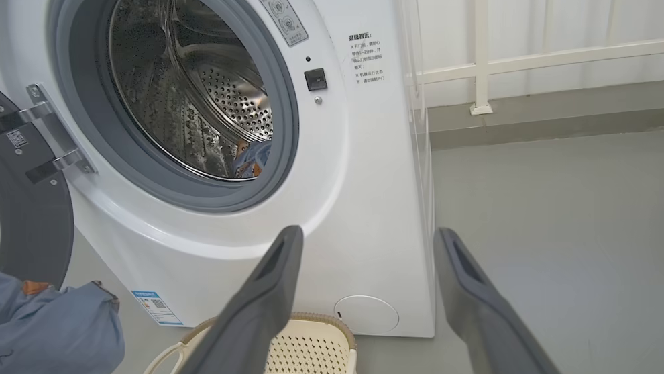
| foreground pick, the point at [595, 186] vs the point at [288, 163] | The point at [288, 163] |
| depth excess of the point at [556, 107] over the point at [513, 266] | 37.5cm |
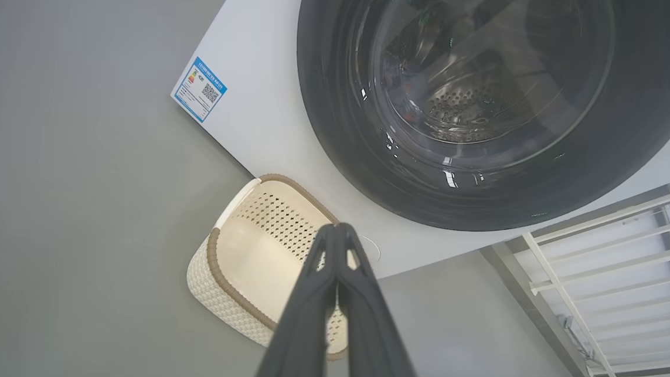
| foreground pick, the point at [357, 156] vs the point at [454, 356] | The point at [357, 156] |
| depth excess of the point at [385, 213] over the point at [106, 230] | 14.8cm |
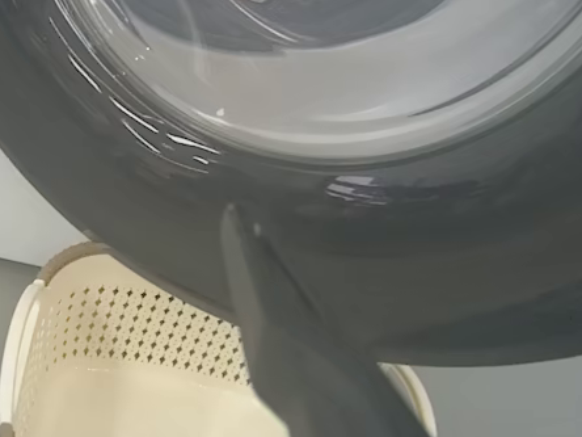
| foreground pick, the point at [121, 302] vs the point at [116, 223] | The point at [116, 223] |
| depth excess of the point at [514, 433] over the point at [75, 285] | 21.6cm |
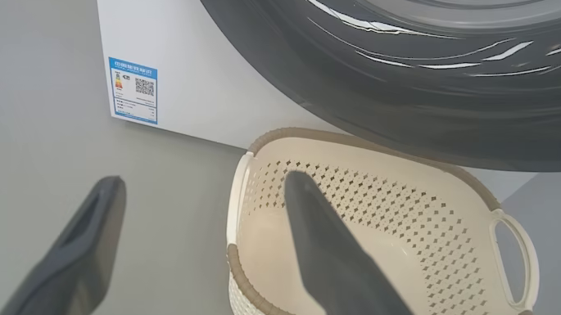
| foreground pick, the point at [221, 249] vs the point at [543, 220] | The point at [221, 249] |
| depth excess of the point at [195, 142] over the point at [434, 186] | 8.6cm |
